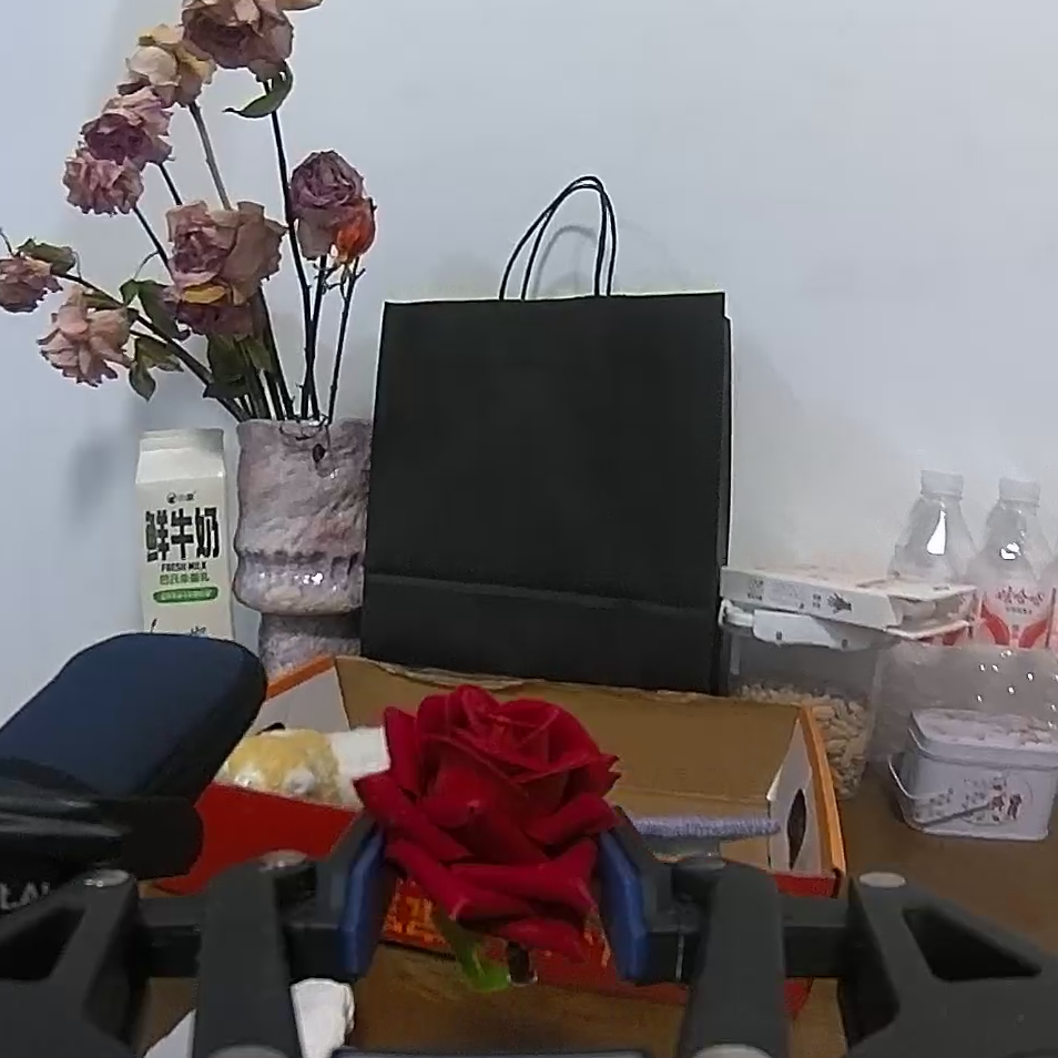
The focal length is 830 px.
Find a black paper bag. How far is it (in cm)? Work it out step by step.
Pixel: (549, 489)
Opposite edges: (539, 676), (560, 300)
Apparent size = √((560 − 539)² + (676 − 300)²) = 377 px
Actual size ≈ 25.7 cm
Distance = focal length × actual size ÷ apparent size = 830 × 25.7 ÷ 377 = 56.6 cm
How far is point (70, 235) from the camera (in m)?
0.796
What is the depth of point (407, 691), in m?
0.573
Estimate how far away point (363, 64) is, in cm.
63.7
